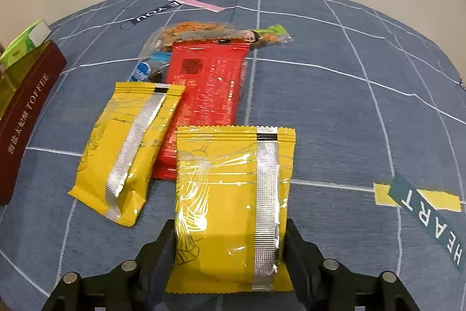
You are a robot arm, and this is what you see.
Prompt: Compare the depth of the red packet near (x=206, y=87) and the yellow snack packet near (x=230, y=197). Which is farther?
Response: red packet

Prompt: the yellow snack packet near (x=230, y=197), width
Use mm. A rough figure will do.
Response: 60

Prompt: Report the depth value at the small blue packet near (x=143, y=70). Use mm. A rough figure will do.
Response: 153

